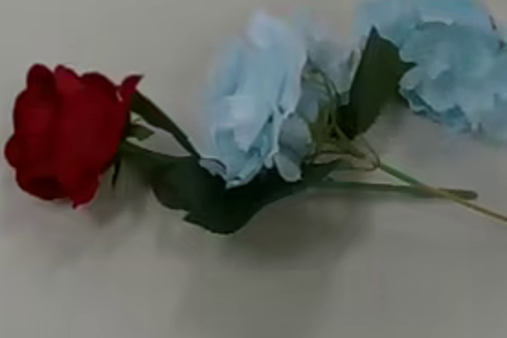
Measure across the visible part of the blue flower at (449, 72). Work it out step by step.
True size ~ 8.6 cm
Edges: (416, 110), (493, 24)
Apparent size = sqrt((493 - 416)**2 + (110 - 24)**2) = 115 px
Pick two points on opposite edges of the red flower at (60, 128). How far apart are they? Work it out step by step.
True size ~ 6.4 cm
Edges: (13, 115), (117, 145)
Apparent size = sqrt((117 - 13)**2 + (145 - 115)**2) = 108 px
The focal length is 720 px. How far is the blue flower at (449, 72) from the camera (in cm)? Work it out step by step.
Distance = focal length * true size / apparent size = 720 * 8.6 / 115 = 53.8 cm
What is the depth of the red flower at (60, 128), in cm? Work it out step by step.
Distance = focal length * true size / apparent size = 720 * 6.4 / 108 = 42.7 cm
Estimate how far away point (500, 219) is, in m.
0.506
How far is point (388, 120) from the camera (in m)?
0.546
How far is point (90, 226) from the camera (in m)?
0.433
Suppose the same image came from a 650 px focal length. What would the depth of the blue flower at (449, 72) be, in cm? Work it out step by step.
Distance = focal length * true size / apparent size = 650 * 8.6 / 115 = 48.6 cm
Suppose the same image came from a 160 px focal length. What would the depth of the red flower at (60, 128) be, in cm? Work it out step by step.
Distance = focal length * true size / apparent size = 160 * 6.4 / 108 = 9.5 cm
